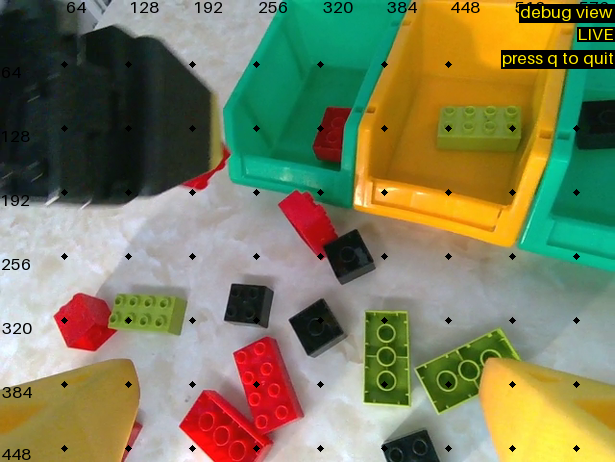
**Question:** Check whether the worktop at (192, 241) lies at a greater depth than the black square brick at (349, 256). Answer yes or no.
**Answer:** yes

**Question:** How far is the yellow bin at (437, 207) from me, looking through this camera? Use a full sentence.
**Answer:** Relative to the camera, the yellow bin at (437, 207) sits at a depth of 27.6cm.

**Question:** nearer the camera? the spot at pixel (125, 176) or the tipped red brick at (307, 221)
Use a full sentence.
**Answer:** For the spot at pixel (125, 176) versus the tipped red brick at (307, 221), closer to the camera is the spot at pixel (125, 176).

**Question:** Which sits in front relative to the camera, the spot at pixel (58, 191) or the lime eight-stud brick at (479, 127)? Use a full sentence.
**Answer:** Depth-wise, of the spot at pixel (58, 191) and the lime eight-stud brick at (479, 127), the nearer is the spot at pixel (58, 191).

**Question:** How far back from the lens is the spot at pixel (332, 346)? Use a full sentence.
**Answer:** Relative to the camera, the spot at pixel (332, 346) sits at a depth of 28.9cm.

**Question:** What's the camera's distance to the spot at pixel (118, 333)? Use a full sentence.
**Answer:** The estimated depth of the spot at pixel (118, 333) from the camera is 35.2cm.

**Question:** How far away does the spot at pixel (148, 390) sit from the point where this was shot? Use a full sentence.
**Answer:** The z-distance from the camera to the spot at pixel (148, 390) is 32.3cm.

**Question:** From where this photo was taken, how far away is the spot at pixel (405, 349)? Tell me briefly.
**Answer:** The depth of the spot at pixel (405, 349) is 26.7cm.

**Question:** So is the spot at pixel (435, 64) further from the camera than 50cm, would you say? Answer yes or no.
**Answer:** no

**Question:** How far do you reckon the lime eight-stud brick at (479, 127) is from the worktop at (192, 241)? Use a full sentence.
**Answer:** The segment joining the lime eight-stud brick at (479, 127) and the worktop at (192, 241) has a length of 27.8cm.

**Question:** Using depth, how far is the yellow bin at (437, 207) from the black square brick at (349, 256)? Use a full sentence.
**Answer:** A straight line from the yellow bin at (437, 207) to the black square brick at (349, 256) would be 7.6cm long.

